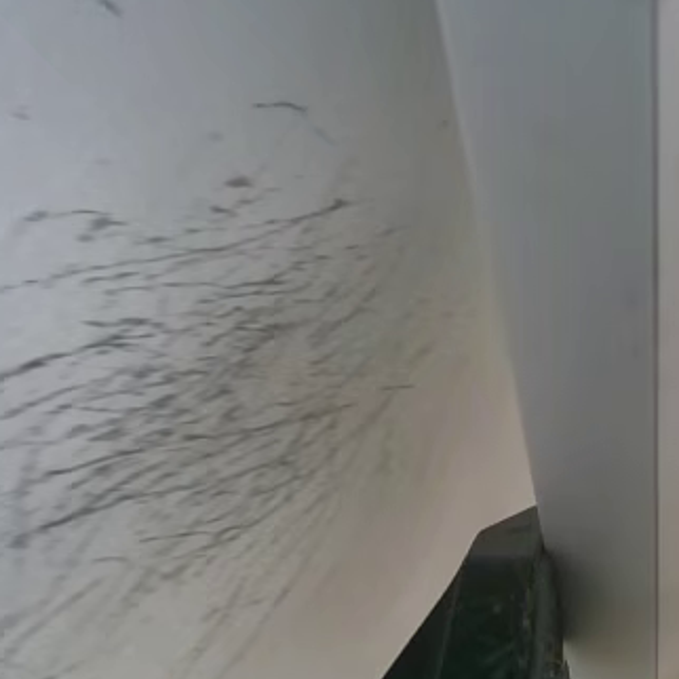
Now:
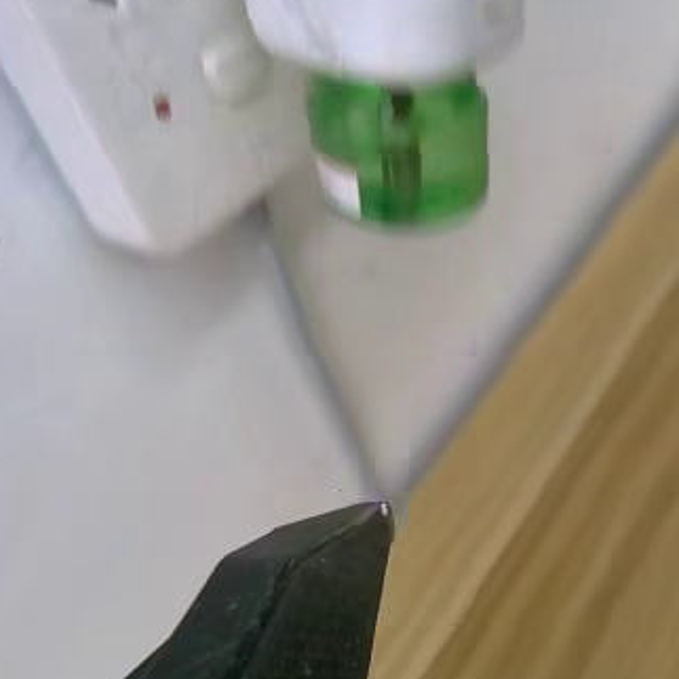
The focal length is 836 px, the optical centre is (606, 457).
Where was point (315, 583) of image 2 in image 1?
on the gripper
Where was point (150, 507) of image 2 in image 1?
out of view
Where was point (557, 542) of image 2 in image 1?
out of view
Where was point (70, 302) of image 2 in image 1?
out of view
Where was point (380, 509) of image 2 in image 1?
on the gripper
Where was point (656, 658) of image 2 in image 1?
out of view
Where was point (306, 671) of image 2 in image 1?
on the gripper
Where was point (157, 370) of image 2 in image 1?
out of view
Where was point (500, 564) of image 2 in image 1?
out of view
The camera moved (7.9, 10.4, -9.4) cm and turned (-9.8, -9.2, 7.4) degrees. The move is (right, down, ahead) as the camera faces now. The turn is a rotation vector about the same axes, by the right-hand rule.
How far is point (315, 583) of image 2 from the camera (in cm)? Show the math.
Same point in image 1: it moves with the camera, so can't triangulate
Estimated depth ≈ 7.9 cm
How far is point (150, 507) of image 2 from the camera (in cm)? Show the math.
Same point in image 1: out of view, so can't triangulate
Estimated depth ≈ 25.6 cm
